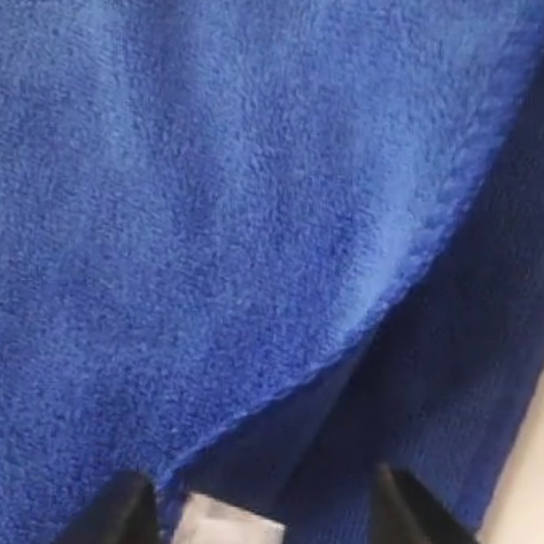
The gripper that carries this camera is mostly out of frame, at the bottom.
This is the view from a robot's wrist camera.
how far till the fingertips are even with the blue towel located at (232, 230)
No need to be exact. 4 centimeters
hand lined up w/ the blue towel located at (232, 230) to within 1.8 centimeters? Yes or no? no
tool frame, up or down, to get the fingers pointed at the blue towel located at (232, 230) up
